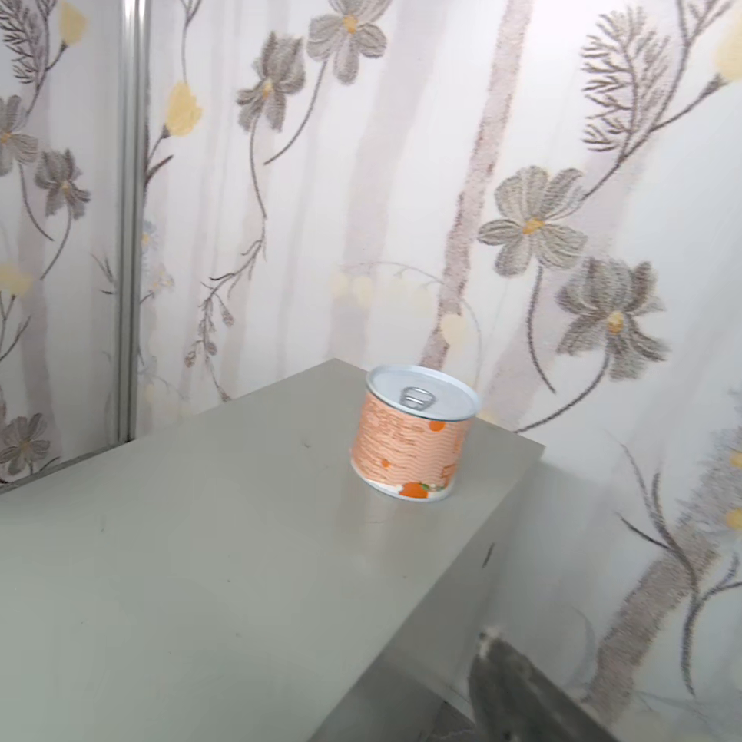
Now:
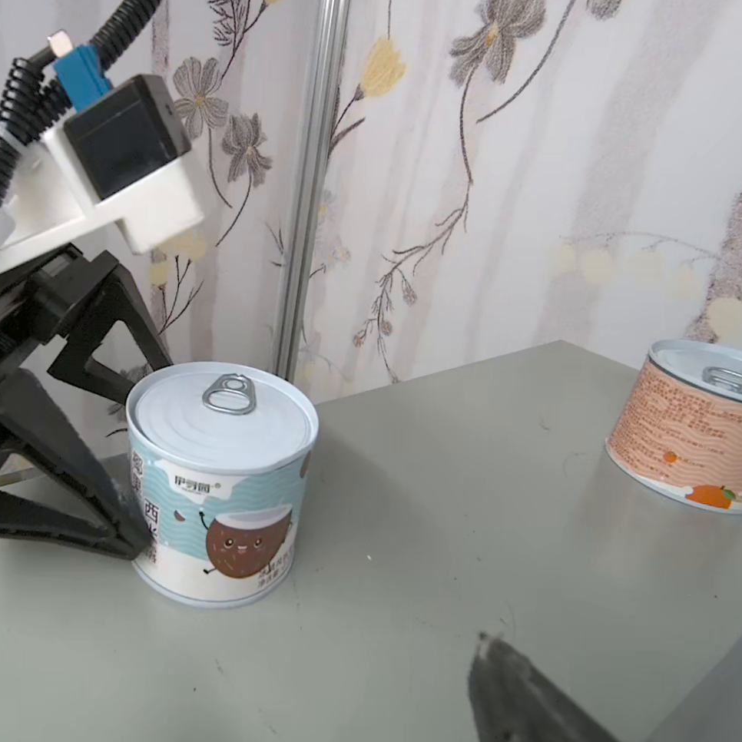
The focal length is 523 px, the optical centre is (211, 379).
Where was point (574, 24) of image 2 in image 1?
[327, 86]
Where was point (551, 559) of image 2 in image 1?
[289, 567]
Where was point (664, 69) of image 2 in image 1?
[391, 130]
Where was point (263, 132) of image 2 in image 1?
[77, 167]
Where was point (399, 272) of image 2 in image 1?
[216, 297]
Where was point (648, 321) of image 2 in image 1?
[404, 334]
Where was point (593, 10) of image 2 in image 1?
[339, 76]
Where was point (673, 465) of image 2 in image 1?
[387, 469]
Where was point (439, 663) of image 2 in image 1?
[181, 684]
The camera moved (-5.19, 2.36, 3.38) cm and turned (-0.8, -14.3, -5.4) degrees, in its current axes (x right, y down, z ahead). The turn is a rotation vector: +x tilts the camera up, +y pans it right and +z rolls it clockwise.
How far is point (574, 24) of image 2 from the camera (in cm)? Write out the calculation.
Match in image 1: (327, 86)
Lens distortion: small, but non-square pixels can throw off triangulation
Depth by eye ~ 53.3 cm
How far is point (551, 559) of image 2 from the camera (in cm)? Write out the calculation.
Match in image 1: (289, 567)
Lens distortion: small, but non-square pixels can throw off triangulation
Depth by eye ~ 24.1 cm
